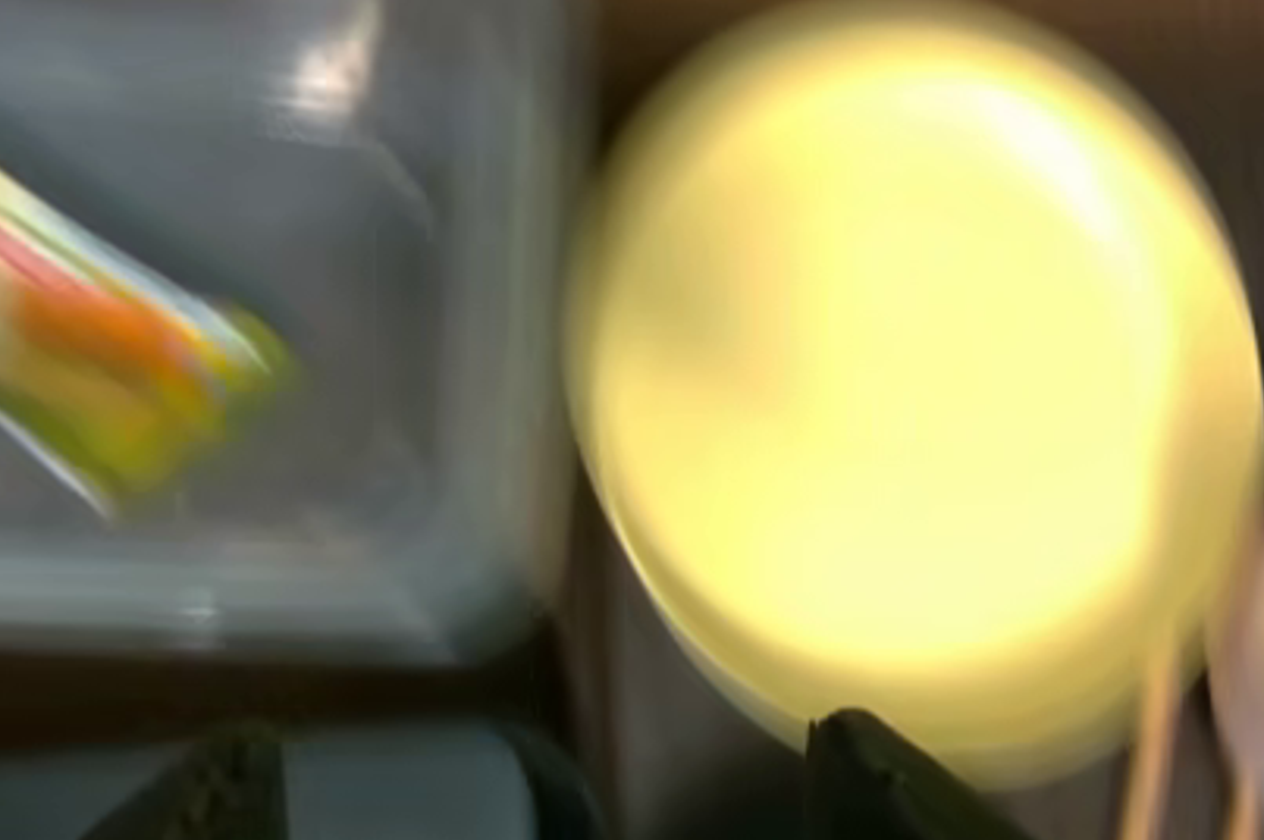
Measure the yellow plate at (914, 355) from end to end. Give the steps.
Physical span ≈ 21.6 cm
Endpoints: (744, 30), (1103, 747)
Span in the image = sqrt((1103 - 744)^2 + (747 - 30)^2) = 802 px
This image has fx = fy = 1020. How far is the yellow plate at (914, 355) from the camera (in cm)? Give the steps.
Depth = focal length * physical span / span in the image = 1020 * 21.6 / 802 = 27.5 cm
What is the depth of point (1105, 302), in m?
0.273
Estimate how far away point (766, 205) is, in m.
0.270
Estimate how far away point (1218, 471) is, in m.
0.261
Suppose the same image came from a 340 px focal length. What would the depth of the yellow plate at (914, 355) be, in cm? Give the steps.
Depth = focal length * physical span / span in the image = 340 * 21.6 / 802 = 9.2 cm
